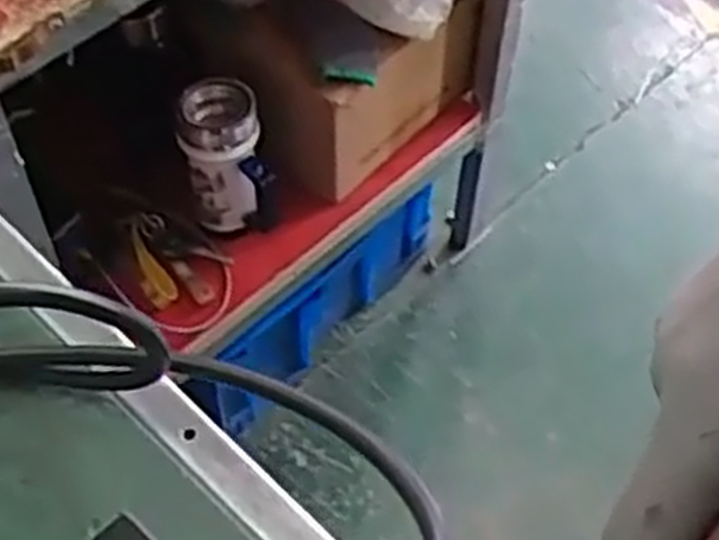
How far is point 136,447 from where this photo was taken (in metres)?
0.495

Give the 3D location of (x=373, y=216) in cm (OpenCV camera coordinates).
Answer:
(1.5, -5.7, 120.7)

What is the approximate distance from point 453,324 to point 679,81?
21.92 inches

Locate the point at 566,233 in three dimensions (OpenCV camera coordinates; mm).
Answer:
(282, -50, 1531)

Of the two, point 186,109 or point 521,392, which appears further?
point 521,392

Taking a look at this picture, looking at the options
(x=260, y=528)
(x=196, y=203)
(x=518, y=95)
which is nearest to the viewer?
(x=260, y=528)

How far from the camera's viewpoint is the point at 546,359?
1401 mm

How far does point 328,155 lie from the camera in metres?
1.162

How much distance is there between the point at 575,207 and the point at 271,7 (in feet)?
1.918

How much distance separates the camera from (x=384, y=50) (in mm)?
1097

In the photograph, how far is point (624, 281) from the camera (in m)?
1.496

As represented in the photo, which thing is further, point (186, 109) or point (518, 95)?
point (518, 95)

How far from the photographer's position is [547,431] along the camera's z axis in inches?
51.96

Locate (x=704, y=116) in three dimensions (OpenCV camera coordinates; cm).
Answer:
(50.8, -22.6, 165.7)

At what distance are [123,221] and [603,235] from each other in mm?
698

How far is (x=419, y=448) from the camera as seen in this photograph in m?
1.313

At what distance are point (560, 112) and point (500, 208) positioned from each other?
0.610 ft

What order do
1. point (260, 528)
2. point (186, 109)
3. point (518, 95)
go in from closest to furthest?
point (260, 528), point (186, 109), point (518, 95)

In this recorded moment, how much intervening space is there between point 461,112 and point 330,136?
0.673ft

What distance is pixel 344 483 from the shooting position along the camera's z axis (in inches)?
51.11

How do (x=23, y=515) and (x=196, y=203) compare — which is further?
(x=196, y=203)

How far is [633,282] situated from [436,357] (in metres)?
0.296

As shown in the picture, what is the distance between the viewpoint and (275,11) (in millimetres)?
1178
